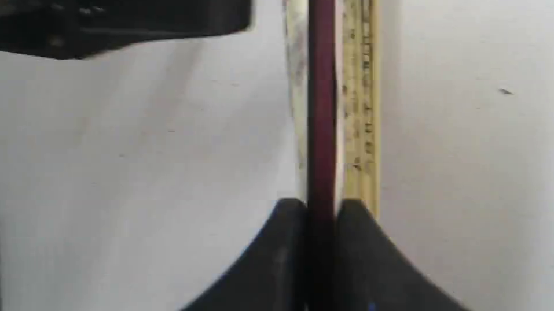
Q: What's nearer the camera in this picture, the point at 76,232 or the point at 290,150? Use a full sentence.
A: Of the point at 76,232 and the point at 290,150, the shallower in depth is the point at 290,150.
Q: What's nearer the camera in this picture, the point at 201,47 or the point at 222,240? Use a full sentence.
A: Of the point at 201,47 and the point at 222,240, the shallower in depth is the point at 222,240.
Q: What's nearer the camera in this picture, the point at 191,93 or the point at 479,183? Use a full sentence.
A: Of the point at 191,93 and the point at 479,183, the shallower in depth is the point at 479,183.
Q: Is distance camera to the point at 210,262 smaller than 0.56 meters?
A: yes
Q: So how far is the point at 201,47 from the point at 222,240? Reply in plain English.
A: Straight-line distance, the point at 201,47 to the point at 222,240: 0.141 meters.
